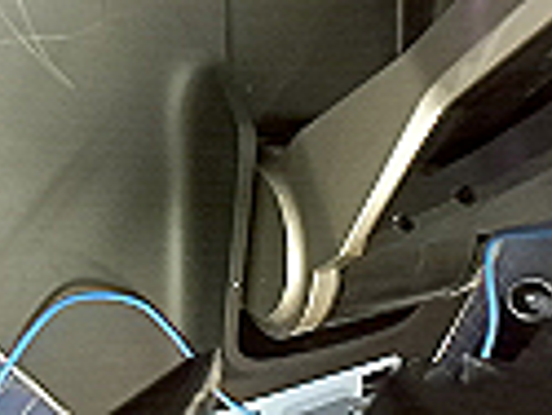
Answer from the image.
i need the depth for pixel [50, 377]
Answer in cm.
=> Relative to the camera, pixel [50, 377] sits at a depth of 24.3 centimeters.
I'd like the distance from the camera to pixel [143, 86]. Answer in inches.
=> The distance between the lens and pixel [143, 86] is 9.4 inches.
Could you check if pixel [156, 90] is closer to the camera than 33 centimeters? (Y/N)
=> Y
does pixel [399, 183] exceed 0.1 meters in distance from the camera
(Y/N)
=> Y
